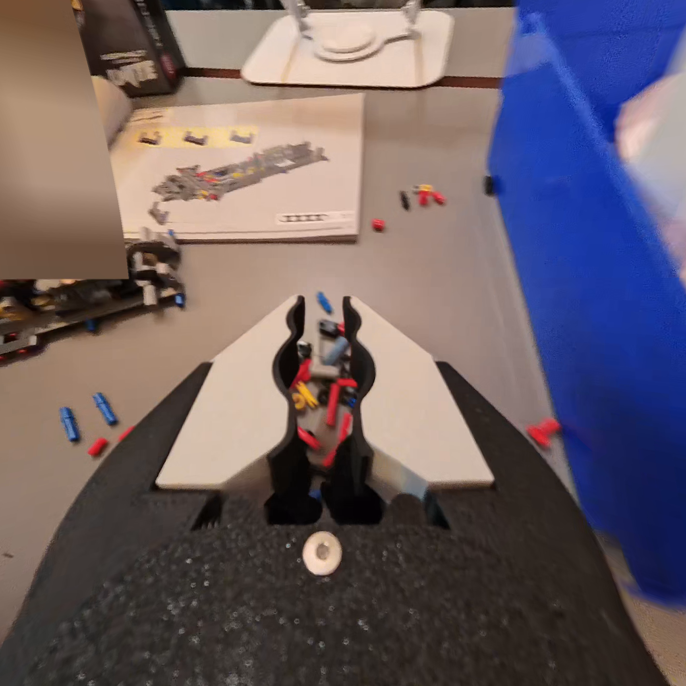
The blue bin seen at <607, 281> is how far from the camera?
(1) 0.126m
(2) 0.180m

1

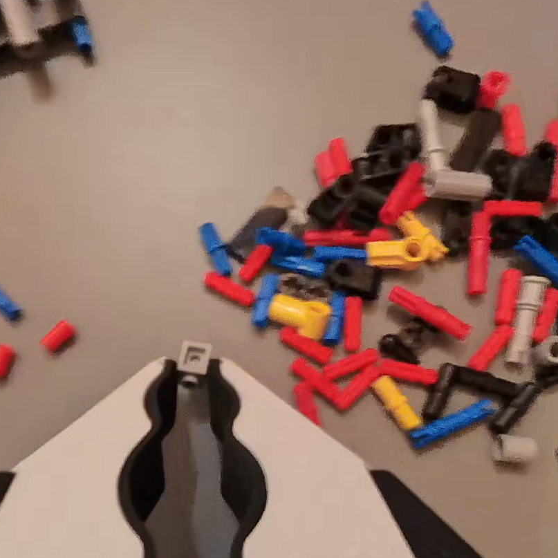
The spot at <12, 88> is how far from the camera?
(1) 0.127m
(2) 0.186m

2

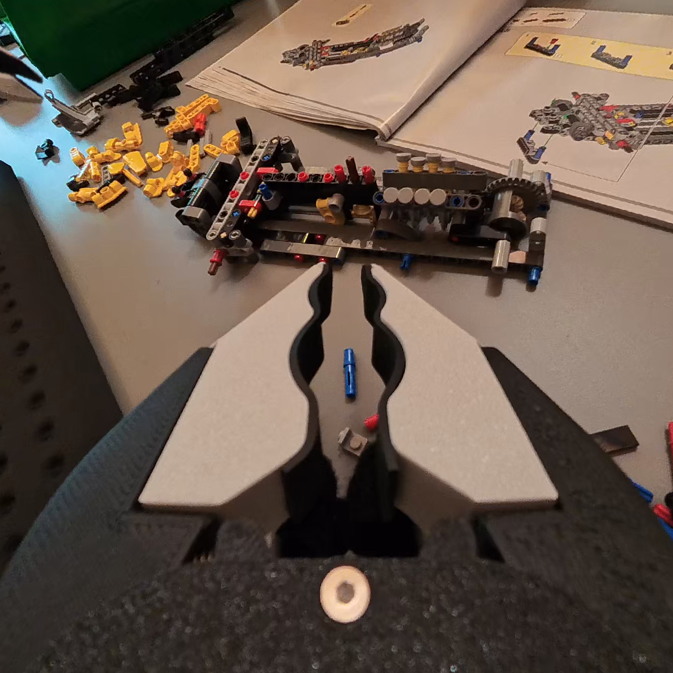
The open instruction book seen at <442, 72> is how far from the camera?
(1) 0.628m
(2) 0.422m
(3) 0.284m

3

